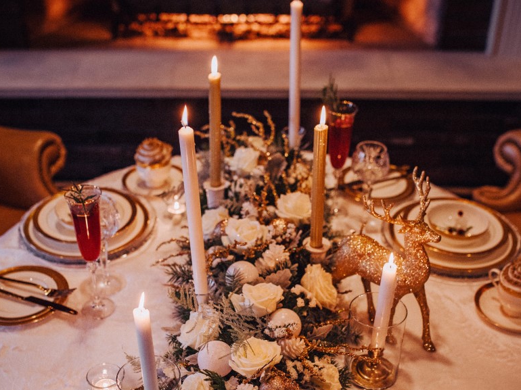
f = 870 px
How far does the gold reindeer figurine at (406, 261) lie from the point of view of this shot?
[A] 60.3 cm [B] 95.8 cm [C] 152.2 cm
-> C
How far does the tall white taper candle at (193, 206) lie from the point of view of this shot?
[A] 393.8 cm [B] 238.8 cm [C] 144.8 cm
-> C
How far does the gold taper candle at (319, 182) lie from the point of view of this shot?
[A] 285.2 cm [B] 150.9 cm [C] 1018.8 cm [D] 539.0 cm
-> B
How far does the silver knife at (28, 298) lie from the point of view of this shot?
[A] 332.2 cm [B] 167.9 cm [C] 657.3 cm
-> B
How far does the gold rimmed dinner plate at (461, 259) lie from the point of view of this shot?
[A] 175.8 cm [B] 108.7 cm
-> A
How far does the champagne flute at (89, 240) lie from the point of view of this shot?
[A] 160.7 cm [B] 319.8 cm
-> A
